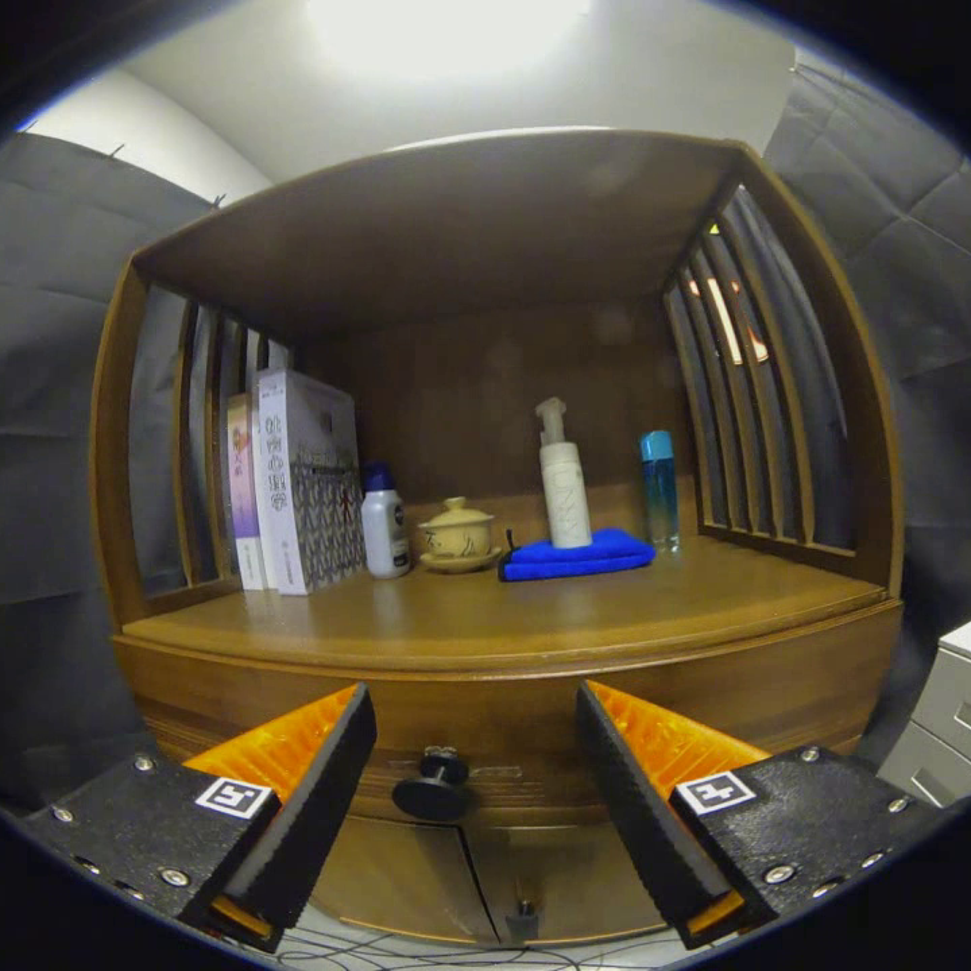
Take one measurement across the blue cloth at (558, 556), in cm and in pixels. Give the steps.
True size: about 13.7 cm
Edges: (502, 563), (650, 545)
Size in pixels = sqrt((650 - 502)^2 + (563 - 545)^2) = 149 px
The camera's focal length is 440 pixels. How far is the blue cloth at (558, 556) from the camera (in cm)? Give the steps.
Depth = focal length * true size / size in pixels = 440 * 13.7 / 149 = 40.5 cm
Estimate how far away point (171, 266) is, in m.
0.29
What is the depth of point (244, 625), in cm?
29.2
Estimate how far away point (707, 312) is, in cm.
37.6
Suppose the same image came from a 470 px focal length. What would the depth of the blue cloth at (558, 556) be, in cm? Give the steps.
Depth = focal length * true size / size in pixels = 470 * 13.7 / 149 = 43.2 cm
